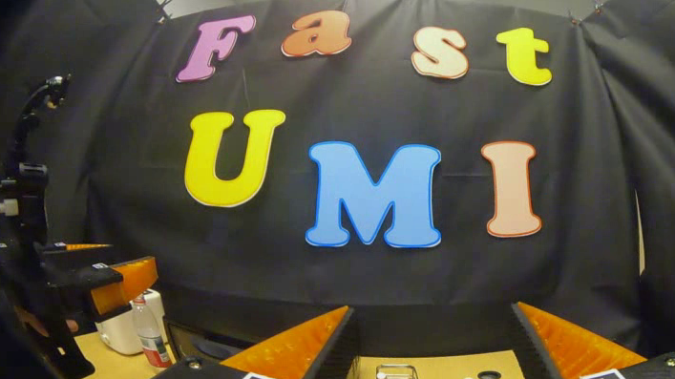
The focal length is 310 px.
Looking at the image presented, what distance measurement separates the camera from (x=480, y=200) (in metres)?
0.719

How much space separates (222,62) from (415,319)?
109.7 centimetres

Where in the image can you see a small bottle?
(150, 333)

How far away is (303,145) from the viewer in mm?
826

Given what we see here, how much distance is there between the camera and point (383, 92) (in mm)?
835

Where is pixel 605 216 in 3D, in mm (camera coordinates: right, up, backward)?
(735, -95, -608)

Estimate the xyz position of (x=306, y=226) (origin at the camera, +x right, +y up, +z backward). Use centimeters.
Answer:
(-8.1, -10.6, -78.0)

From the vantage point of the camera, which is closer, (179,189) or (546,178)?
(546,178)

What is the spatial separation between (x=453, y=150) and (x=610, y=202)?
0.507m

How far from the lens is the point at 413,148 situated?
2.562ft

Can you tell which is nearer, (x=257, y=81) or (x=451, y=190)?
(x=451, y=190)

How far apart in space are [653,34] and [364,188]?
45.16 inches

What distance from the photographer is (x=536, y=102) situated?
2.509ft

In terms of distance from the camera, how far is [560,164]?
702 millimetres

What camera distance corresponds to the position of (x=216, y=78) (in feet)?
3.097

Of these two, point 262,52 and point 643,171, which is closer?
point 643,171

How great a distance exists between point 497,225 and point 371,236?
0.325 meters

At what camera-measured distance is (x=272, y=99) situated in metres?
0.879
